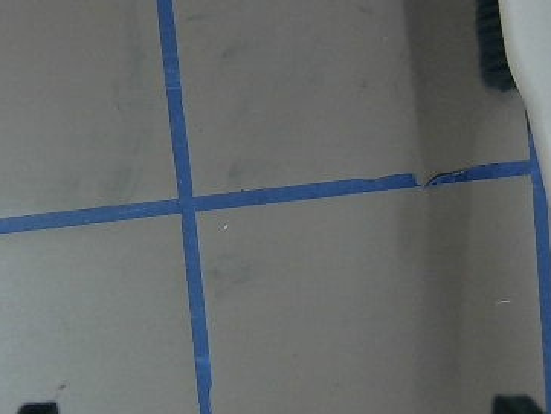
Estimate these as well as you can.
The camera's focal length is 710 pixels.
Work out how far the spot at [306, 265] is from the camera's viewpoint. Report lengths in centimetres. A rough figure will do. Leave out the unit.
=> 48
From the camera, how far is the spot at [536, 197]? Report lengths in centimetres. A rough figure will do. Leave out the unit.
=> 50
please estimate depth for the spot at [92, 301]
Report lengths in centimetres. A rough figure will do. Leave out the unit.
=> 46
camera to the spot at [522, 232] distance pls
Report lengths in centimetres. A rough figure will do. Leave out the unit.
=> 50
Range to the spot at [188, 112]? Report lengths in centimetres. A rough figure will do. Leave out the unit.
=> 46
Please report the distance between the lens and the spot at [205, 407]. Report lengths in centimetres. A rough figure will do. Leave out the unit.
=> 48
